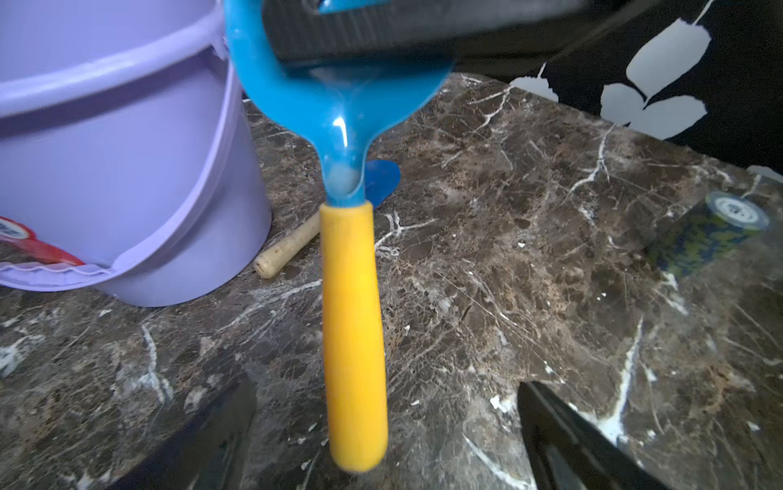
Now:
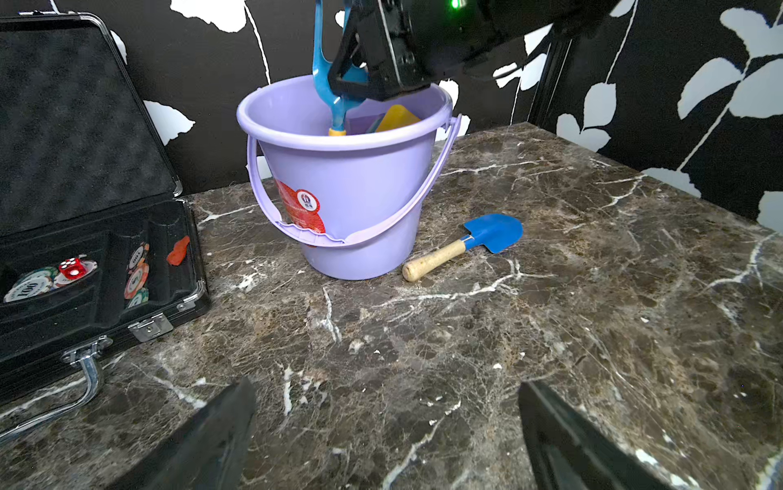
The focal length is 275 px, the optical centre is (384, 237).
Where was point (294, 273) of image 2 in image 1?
[94, 318]
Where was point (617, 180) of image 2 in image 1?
[488, 97]
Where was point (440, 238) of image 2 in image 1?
[306, 207]
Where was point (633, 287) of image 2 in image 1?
[509, 211]
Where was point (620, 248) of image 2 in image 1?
[495, 171]
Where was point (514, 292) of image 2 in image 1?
[395, 253]
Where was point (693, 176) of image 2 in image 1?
[550, 80]
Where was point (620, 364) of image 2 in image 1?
[503, 303]
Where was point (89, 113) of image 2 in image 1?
out of view
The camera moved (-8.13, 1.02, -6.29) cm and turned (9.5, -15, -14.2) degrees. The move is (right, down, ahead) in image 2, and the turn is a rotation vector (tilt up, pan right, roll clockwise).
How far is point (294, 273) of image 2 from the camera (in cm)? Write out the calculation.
Match in image 1: (94, 318)
Lens distortion: small
Without the rotation = (94, 318) rotated by (-9.5, 15, 14.2) degrees = (195, 293)
Parallax in x = 195 - 294 = -99 px
Pixels from centre = 195 - 384 = -189 px
Depth = (focal length * move right - pixels from centre * move ahead) / parallax = (275 * (-8.13) - (-189) * (-6.29)) / (-99) = (-2235.75 - 1188.81) / (-99) = -3424.56 / (-99) = 34.6 cm
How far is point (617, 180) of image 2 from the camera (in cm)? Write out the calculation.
Match in image 1: (488, 97)
Lens distortion: small, but non-square pixels can throw off triangulation
Estimated depth ≈ 50.5 cm
